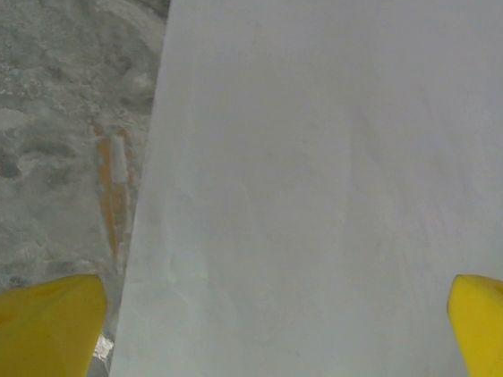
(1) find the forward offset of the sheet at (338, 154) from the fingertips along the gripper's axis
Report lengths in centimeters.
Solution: 8.1cm ahead.
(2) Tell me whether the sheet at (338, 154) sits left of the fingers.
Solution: no
